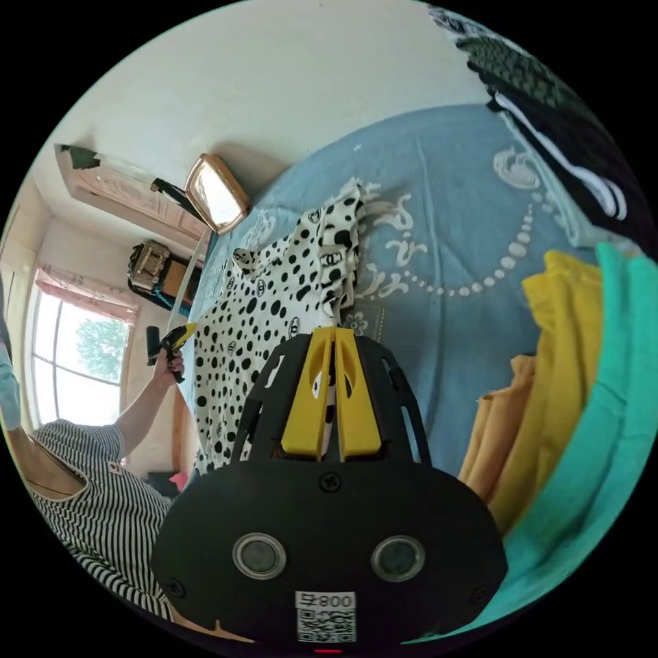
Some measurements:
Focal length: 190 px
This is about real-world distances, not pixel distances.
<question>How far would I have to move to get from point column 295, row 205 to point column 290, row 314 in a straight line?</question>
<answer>about 31.6 centimeters</answer>
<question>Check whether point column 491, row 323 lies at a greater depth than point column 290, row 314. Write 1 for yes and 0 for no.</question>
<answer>0</answer>
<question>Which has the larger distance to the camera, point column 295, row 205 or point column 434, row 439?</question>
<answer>point column 295, row 205</answer>
